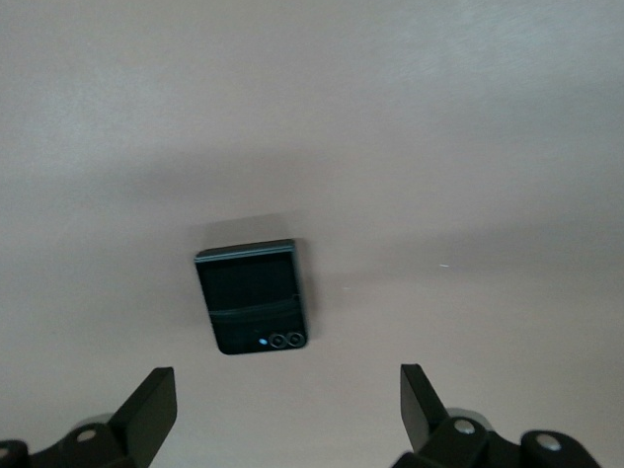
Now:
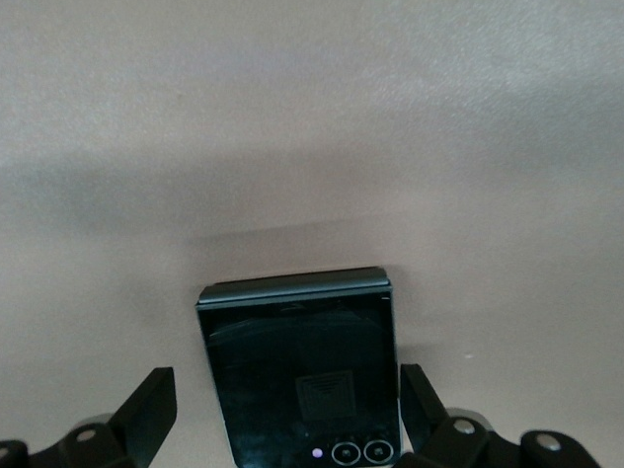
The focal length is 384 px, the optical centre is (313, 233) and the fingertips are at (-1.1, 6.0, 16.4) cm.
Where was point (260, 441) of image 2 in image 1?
[233, 336]
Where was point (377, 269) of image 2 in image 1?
[290, 240]
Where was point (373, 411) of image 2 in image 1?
[291, 316]
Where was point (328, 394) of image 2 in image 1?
[266, 307]
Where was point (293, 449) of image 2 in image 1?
[250, 340]
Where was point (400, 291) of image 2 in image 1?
[303, 251]
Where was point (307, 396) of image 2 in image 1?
[256, 309]
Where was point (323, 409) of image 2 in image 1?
[264, 316]
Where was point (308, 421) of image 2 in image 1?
[257, 323]
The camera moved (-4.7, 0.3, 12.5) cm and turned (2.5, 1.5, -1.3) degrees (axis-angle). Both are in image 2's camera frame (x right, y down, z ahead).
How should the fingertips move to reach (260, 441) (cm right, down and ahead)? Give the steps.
Same point in image 1: (233, 336)
Lens distortion: small
Without the rotation = (233, 336) rotated by (-2.5, -1.5, 1.3) degrees = (219, 353)
Parallax in y = 353 - 441 = -88 px
Pixels from centre = 353 - 233 = 120 px
Depth = (focal length * move down - pixels from centre * move ahead) / parallax = (384 * 0.3 - 120 * 12.5) / (-88) = (115.2 - 1500) / (-88) = -1384.8 / (-88) = 15.7 cm
Right of the camera = (x - centre x) * depth / focal length = (260 - 313) * 15.7 / 384 = -2.2 cm
Down from the camera = (y - centre y) * depth / focal length = (441 - 233) * 15.7 / 384 = 8.5 cm
Offset = (right, down, depth) - fingertips = (-2.2, 8.5, 15.7) - (-1.1, 6.0, 16.4) = (-1.1, 2.5, -0.7) cm
Between the fingers? no
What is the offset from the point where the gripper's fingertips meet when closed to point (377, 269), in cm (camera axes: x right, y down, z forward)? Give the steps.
Same point in image 1: (290, 240)
Lens distortion: small
Without the rotation = (290, 240) rotated by (-2.5, -1.5, 1.3) degrees = (279, 256)
Parallax in x = 279 - 377 = -98 px
Pixels from centre = 279 - 313 = -34 px
Depth = (focal length * move right - pixels from centre * move ahead) / parallax = (384 * (-4.7) - (-34) * 12.5) / (-98) = (-1804.8 - (-425)) / (-98) = -1379.8 / (-98) = 14.1 cm
Right of the camera = (x - centre x) * depth / focal length = (377 - 313) * 14.1 / 384 = 2.4 cm
Down from the camera = (y - centre y) * depth / focal length = (269 - 233) * 14.1 / 384 = 1.3 cm
Offset = (right, down, depth) - fingertips = (2.4, 1.3, 14.1) - (-1.1, 6.0, 16.4) = (3.5, -4.7, -2.3) cm
Between the fingers? no
